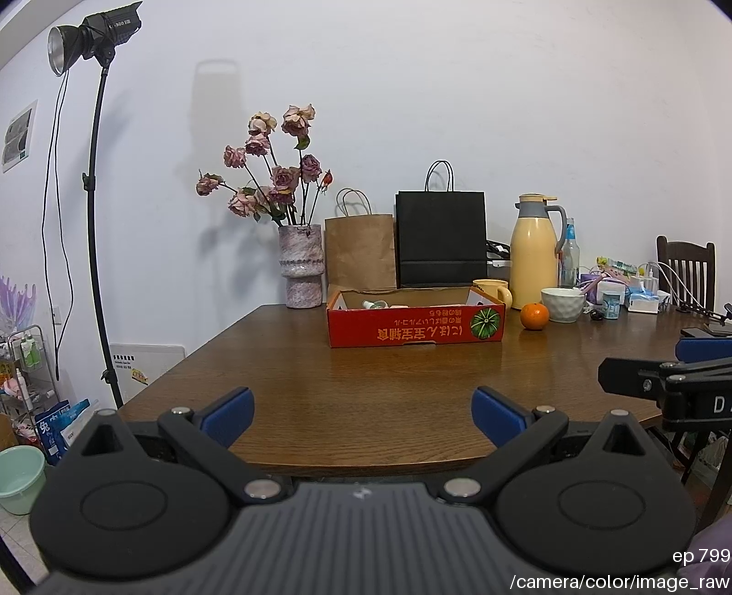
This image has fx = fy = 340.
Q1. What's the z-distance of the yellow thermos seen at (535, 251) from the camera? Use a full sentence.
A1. The z-distance from the camera to the yellow thermos seen at (535, 251) is 80.3 cm.

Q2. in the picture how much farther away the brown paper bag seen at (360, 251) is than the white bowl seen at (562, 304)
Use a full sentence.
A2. The range offset of the brown paper bag seen at (360, 251) beyond the white bowl seen at (562, 304) is 30.5 cm.

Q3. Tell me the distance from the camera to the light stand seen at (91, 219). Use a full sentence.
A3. The distance from the camera to the light stand seen at (91, 219) is 72.2 cm.

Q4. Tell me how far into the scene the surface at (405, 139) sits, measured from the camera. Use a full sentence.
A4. Looking through the camera, the surface at (405, 139) is about 98.7 cm away.

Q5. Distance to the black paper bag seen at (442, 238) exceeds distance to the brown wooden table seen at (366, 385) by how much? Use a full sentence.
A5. The camera's distance to the black paper bag seen at (442, 238) is greater than its distance to the brown wooden table seen at (366, 385) by 47.3 cm.

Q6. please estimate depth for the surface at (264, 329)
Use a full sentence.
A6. From where the picture was taken, the surface at (264, 329) is about 77.0 cm away.

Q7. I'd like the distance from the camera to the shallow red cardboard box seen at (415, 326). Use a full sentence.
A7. The distance from the camera to the shallow red cardboard box seen at (415, 326) is 60.7 cm.

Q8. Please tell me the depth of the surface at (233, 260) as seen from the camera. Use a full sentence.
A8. The picture puts the surface at (233, 260) at a depth of 108.0 cm.

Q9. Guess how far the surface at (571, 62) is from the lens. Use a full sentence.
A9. Measured from the camera, the surface at (571, 62) is 88.6 cm away.

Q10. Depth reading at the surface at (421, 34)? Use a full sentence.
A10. The surface at (421, 34) lies at roughly 90.2 cm from the camera.

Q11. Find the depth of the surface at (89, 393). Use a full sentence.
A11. The distance from the camera to the surface at (89, 393) is 120.8 cm.

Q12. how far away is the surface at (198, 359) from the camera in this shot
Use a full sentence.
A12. The distance from the camera to the surface at (198, 359) is 57.0 cm.

